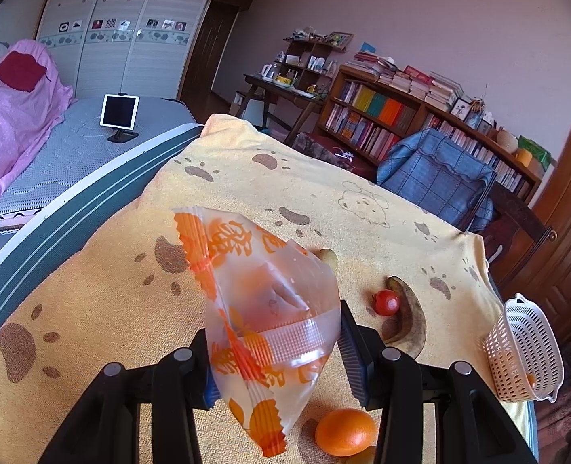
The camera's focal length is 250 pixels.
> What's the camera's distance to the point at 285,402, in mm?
71 mm.
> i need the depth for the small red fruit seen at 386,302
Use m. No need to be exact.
Close to 0.24 m.
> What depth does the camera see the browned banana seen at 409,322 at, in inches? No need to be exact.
Roughly 9 in from the viewpoint.
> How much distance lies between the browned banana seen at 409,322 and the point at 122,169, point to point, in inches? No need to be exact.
They're about 16 in apart.
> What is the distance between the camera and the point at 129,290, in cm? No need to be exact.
Close to 17 cm.
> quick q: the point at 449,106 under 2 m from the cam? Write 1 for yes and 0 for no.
1
